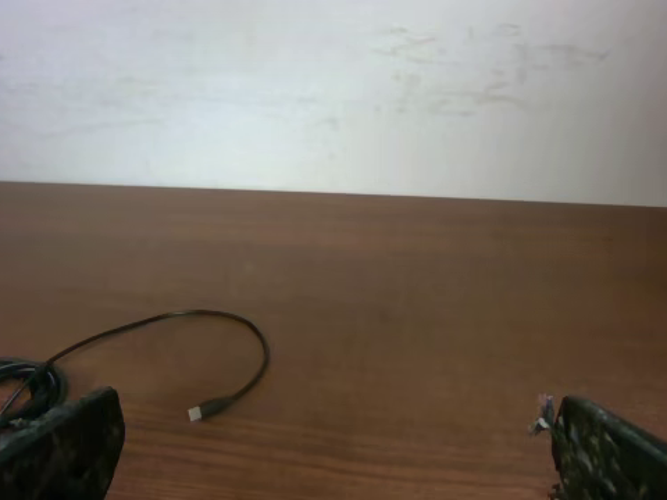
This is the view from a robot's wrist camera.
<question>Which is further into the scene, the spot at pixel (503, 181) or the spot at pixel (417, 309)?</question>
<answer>the spot at pixel (503, 181)</answer>
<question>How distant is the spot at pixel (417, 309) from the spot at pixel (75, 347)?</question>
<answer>28.6 centimeters</answer>
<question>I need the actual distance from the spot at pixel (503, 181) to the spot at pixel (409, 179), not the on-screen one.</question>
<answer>12.4 centimeters</answer>
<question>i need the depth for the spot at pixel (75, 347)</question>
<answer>36.4 centimeters</answer>
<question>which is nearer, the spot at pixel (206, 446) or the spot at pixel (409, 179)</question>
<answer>the spot at pixel (206, 446)</answer>
